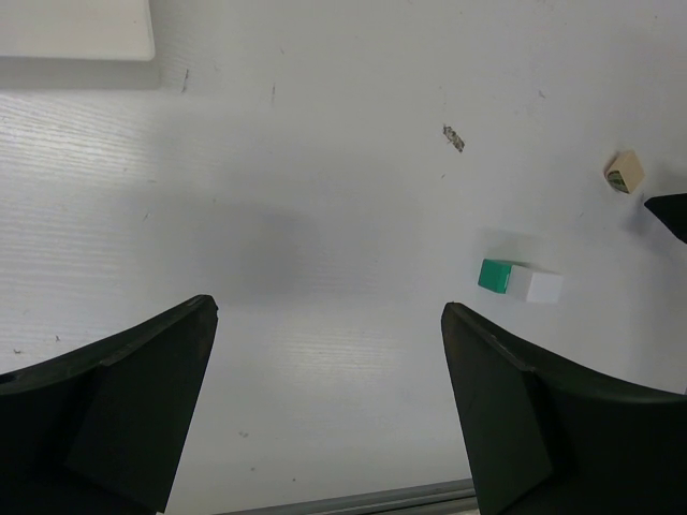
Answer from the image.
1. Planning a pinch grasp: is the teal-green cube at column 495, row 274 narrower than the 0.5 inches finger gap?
no
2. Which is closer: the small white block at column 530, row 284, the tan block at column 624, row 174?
the small white block
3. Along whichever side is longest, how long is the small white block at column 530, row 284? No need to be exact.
2 inches
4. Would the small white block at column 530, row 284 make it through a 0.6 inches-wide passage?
no
